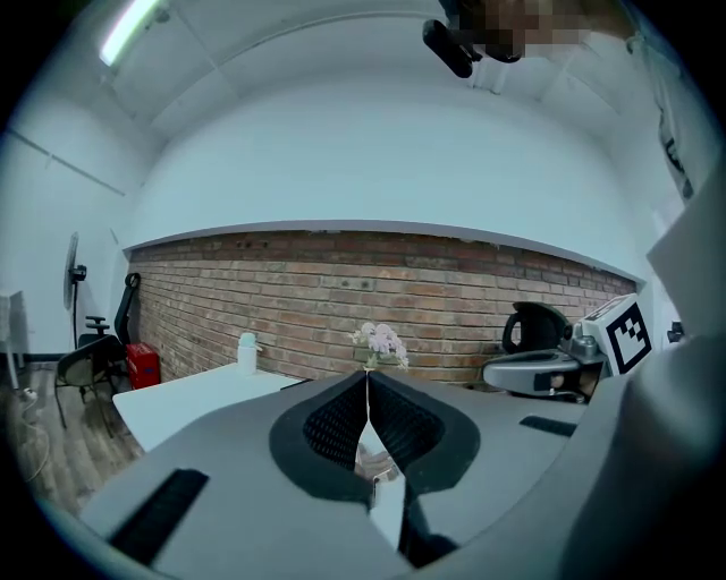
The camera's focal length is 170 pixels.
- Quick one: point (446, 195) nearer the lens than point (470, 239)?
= Yes
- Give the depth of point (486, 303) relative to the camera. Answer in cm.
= 65.2
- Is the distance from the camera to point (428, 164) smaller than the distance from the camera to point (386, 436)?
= No
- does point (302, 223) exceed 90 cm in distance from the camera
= No
